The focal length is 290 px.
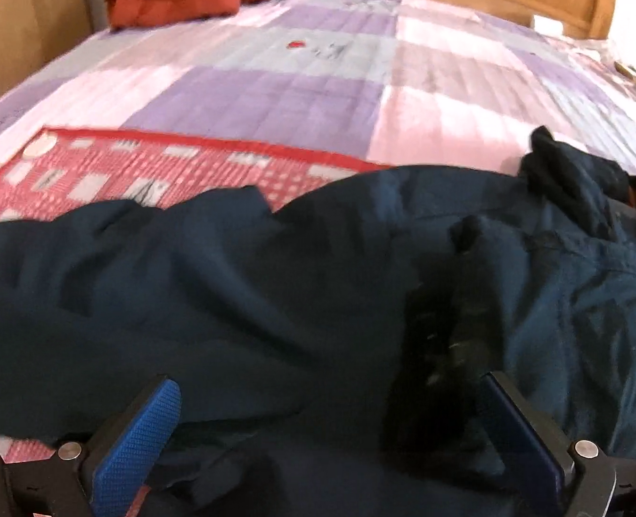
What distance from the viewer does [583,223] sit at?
16.6 cm

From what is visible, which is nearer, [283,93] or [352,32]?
[283,93]

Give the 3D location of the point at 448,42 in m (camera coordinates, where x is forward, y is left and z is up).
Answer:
(0.479, -0.269, 0.452)

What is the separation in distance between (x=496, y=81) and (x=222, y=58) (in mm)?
444

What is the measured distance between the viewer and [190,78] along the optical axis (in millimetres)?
332

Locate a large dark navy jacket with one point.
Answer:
[281, 291]

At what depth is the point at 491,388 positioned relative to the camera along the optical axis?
87mm

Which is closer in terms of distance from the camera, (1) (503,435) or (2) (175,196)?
(1) (503,435)

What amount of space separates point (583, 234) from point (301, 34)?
516 mm

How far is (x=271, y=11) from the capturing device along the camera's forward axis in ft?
1.77

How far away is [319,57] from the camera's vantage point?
374mm

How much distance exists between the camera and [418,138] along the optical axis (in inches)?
10.70

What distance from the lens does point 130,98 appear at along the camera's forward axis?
309 mm

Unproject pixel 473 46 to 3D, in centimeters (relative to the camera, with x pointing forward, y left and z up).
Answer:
(48.8, -33.5, 46.5)

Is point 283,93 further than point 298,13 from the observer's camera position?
No

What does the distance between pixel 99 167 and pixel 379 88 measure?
1.072ft

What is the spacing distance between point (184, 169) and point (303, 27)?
17.08 inches

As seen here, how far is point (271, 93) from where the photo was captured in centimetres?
30.6
